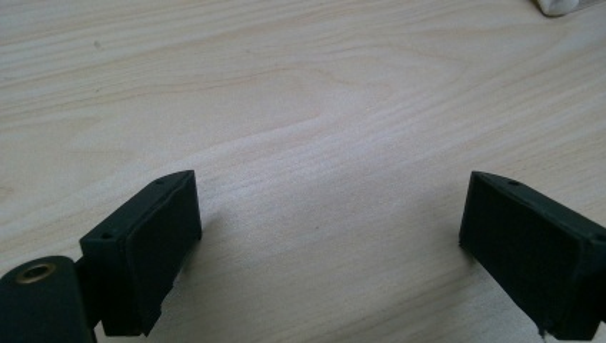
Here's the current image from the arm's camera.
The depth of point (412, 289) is 9.7 cm.
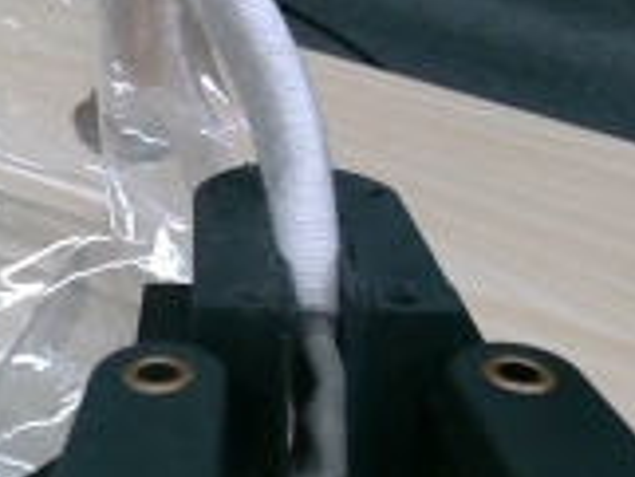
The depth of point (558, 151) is 41.2 cm.
